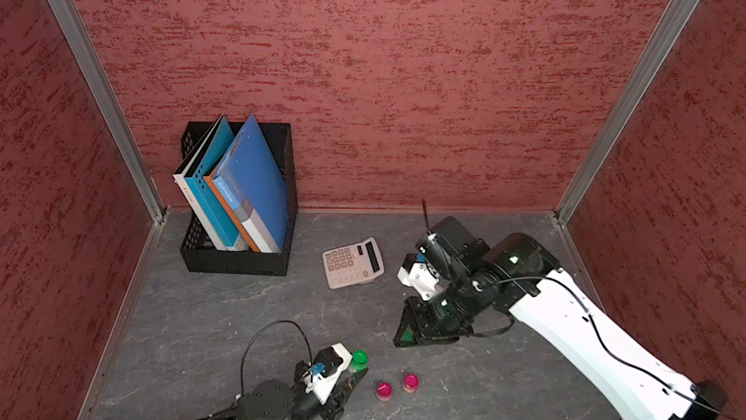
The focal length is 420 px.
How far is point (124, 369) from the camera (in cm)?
93.6
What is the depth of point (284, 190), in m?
1.07
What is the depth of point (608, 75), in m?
0.95
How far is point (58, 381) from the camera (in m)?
0.84
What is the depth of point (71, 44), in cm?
86.8
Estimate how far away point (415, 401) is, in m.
0.88
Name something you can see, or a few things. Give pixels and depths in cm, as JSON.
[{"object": "orange spine book", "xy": [210, 180], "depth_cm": 87.9}, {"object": "teal book", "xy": [220, 137], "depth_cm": 96.3}, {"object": "black mesh file holder", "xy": [199, 247], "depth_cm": 113.7}, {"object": "pink paint jar", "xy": [384, 391], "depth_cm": 88.0}, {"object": "pink calculator", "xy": [352, 264], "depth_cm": 109.1}, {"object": "blue book", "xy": [252, 181], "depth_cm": 106.3}]
